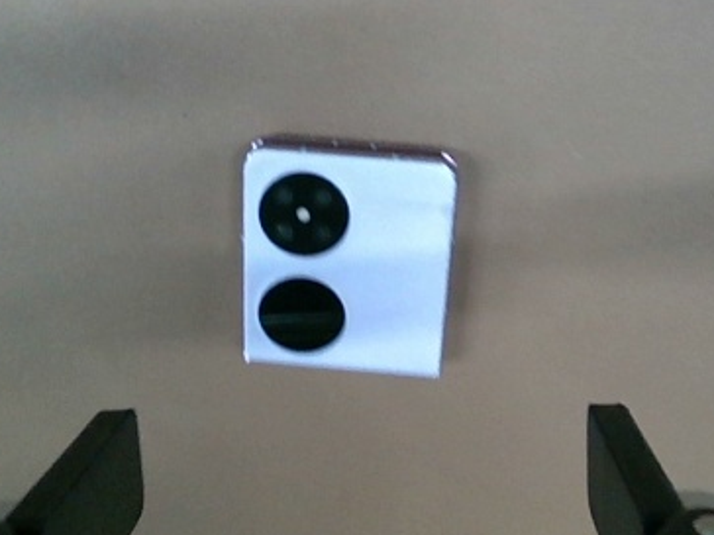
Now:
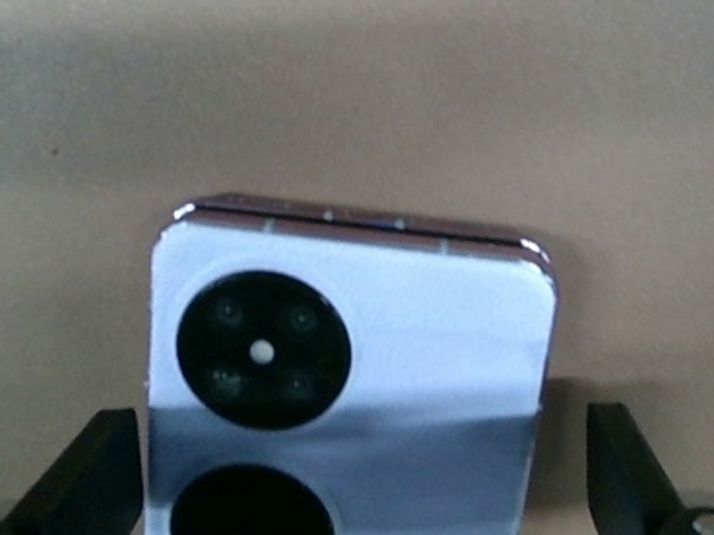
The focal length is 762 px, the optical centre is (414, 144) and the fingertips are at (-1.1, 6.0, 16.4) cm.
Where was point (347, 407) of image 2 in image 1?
[348, 243]
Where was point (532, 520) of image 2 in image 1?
[456, 313]
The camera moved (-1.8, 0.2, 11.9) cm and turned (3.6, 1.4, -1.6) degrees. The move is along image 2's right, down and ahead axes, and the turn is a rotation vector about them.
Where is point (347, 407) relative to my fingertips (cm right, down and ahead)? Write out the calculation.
In image 1: (348, 243)
Lens distortion: small
Without the rotation = (348, 243) rotated by (-3.6, -1.4, 1.6) degrees = (325, 290)
Parallax in y = 290 - 407 = -117 px
Pixels from centre = 290 - 144 = 146 px
Depth = (focal length * move down - pixels from centre * move ahead) / parallax = (762 * 0.2 - 146 * 11.9) / (-117) = (152.4 - 1737.4) / (-117) = -1585 / (-117) = 13.5 cm
Right of the camera = (x - centre x) * depth / focal length = (347 - 414) * 13.5 / 762 = -1.2 cm
Down from the camera = (y - centre y) * depth / focal length = (407 - 144) * 13.5 / 762 = 4.7 cm
Offset = (right, down, depth) - fingertips = (-1.2, 4.7, 13.5) - (-1.1, 6.0, 16.4) = (-0.1, -1.3, -2.9) cm
Would closing now pinch that exact spot? maybe
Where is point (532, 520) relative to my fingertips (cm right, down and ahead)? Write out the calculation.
In image 1: (456, 313)
Lens distortion: small
Without the rotation = (456, 313) rotated by (-3.6, -1.4, 1.6) degrees = (432, 365)
Parallax in y = 365 - 520 = -155 px
Pixels from centre = 365 - 144 = 221 px
Depth = (focal length * move down - pixels from centre * move ahead) / parallax = (762 * 0.2 - 221 * 11.9) / (-155) = (152.4 - 2629.9) / (-155) = -2477.5 / (-155) = 16.0 cm
Right of the camera = (x - centre x) * depth / focal length = (532 - 414) * 16.0 / 762 = 2.5 cm
Down from the camera = (y - centre y) * depth / focal length = (520 - 144) * 16.0 / 762 = 7.9 cm
Offset = (right, down, depth) - fingertips = (2.5, 7.9, 16.0) - (-1.1, 6.0, 16.4) = (3.6, 1.9, -0.4) cm
Would closing now pinch that exact spot? no
